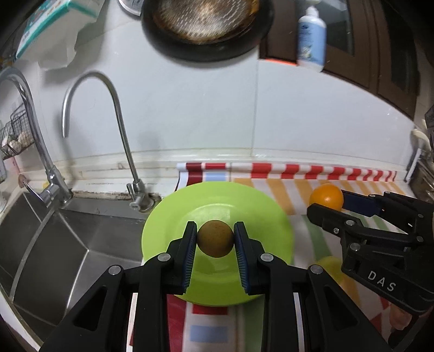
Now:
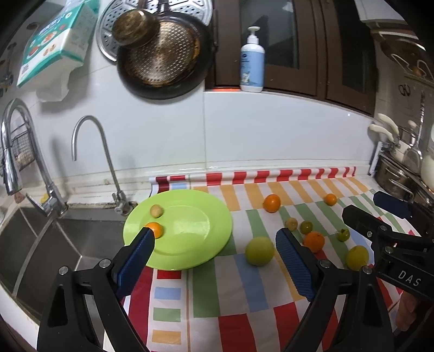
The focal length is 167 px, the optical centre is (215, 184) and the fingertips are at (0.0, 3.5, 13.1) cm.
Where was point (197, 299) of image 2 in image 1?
[251, 341]
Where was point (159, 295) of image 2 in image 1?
[197, 337]
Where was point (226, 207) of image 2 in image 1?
[281, 210]
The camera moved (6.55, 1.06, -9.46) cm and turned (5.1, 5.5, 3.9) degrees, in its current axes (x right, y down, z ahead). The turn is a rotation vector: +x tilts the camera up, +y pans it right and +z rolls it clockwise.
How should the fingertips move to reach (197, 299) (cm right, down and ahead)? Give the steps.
Match in image 1: (251, 341)
Lens distortion: too large to triangulate
Depth by eye ≈ 20.1 cm
Right of the camera ≈ -2.6 cm
Down from the camera ≈ 16.9 cm
Offset = (right, down, depth) - fingertips = (-2.6, 16.9, 20.1) - (0.0, 3.5, 13.1) = (-2.6, 13.4, 7.0) cm
Is that point where the fingertips would close? no
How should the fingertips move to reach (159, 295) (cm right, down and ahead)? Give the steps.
Match in image 1: (197, 337)
Lens distortion: too large to triangulate
Depth by eye ≈ 20.2 cm
Right of the camera ≈ -8.4 cm
Down from the camera ≈ 16.9 cm
Offset = (right, down, depth) - fingertips = (-8.4, 16.9, 20.2) - (0.0, 3.5, 13.1) = (-8.4, 13.4, 7.1) cm
Is that point where the fingertips would close? no
